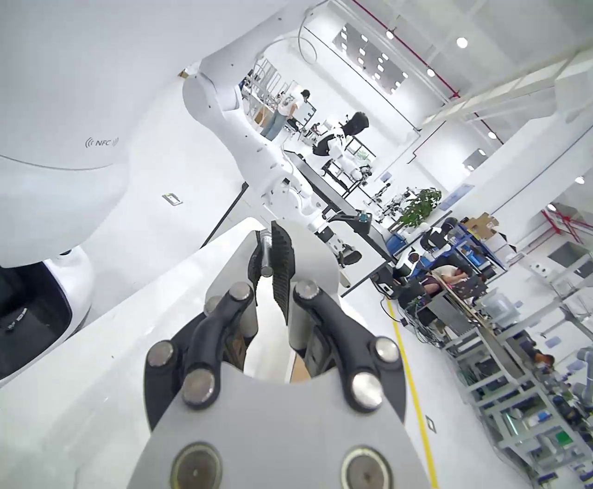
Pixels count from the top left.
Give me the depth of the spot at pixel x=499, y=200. approx. 3.98 meters
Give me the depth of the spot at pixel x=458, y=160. approx. 5.85 meters
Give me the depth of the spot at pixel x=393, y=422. approx. 0.05 meters
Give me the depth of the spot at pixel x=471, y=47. approx. 3.66 meters
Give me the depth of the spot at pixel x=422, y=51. approx. 4.76 meters
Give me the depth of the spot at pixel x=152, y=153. approx. 2.03 meters
